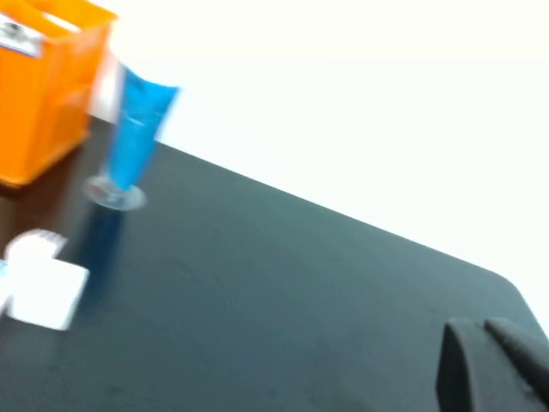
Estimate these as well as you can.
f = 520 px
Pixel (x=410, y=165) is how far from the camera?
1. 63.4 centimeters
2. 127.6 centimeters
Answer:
1.
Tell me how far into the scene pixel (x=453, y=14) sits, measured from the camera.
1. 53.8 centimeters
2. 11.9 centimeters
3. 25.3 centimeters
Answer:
1.
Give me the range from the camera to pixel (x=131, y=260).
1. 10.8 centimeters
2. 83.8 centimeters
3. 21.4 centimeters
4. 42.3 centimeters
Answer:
4.
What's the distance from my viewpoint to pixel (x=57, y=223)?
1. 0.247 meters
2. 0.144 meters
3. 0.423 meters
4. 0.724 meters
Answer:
3.
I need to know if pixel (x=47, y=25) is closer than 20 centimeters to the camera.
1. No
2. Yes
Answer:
1.
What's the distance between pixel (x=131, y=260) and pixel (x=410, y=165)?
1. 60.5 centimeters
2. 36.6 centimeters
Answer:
2.
